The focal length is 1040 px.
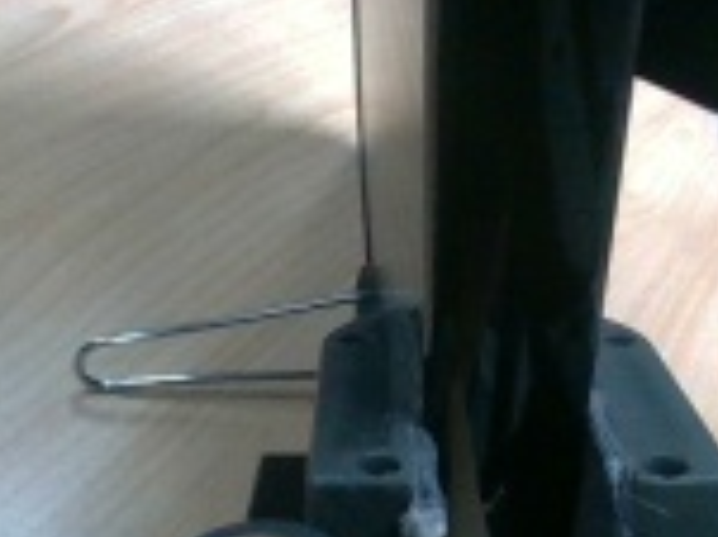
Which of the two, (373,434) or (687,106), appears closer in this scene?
(373,434)

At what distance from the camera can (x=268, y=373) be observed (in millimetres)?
269

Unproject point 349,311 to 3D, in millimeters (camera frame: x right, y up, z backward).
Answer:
(-3, -13, -302)

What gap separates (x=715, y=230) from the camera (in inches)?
16.46

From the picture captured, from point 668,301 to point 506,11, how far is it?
0.312 m

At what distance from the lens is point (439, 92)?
0.071m

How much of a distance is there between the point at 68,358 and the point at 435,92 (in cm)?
19.9

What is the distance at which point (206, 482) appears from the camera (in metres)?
0.232

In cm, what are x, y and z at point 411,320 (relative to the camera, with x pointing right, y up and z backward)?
(0.6, -0.6, -10.7)

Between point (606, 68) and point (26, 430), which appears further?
point (26, 430)

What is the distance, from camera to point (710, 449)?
0.080 metres

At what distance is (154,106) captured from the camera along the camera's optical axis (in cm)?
37.3

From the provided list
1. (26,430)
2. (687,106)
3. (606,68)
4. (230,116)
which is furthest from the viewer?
(687,106)

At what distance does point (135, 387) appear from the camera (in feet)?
0.823

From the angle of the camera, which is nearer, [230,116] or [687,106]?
[230,116]

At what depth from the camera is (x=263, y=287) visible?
0.299 m

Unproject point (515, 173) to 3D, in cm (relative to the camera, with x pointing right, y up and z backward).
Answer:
(1.1, 0.6, -7.1)

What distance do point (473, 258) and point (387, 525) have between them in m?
0.021

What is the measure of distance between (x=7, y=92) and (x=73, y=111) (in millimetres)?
22

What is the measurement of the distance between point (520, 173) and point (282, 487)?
3.7 cm

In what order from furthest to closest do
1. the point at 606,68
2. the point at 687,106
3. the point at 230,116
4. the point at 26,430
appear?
1. the point at 687,106
2. the point at 230,116
3. the point at 26,430
4. the point at 606,68

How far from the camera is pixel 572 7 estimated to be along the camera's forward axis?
0.218 feet
